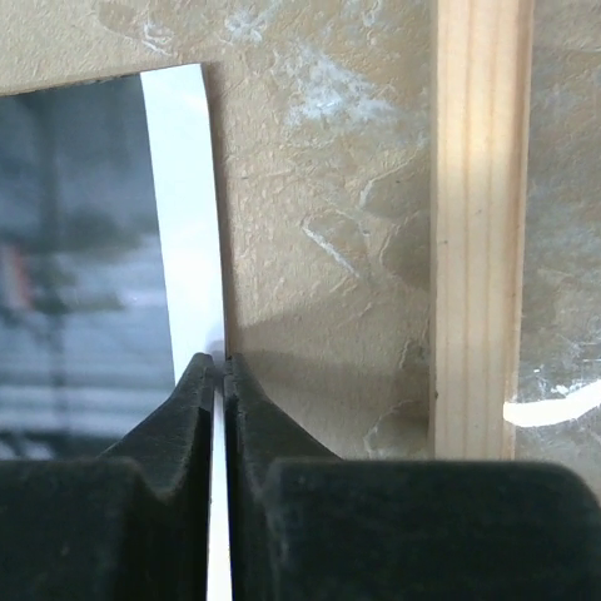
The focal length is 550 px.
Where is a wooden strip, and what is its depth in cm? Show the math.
Position in the image: (482, 28)
Opposite edges: (432, 228), (522, 229)
Size in pixels = sqrt((522 - 432)**2 + (229 - 228)**2) = 90 px
Actual size ~ 1.9 cm
Depth = focal length * actual size / size in pixels = 550 * 1.9 / 90 = 11.6 cm
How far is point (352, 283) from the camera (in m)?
0.140
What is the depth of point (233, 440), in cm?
8.7
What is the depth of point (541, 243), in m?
0.125
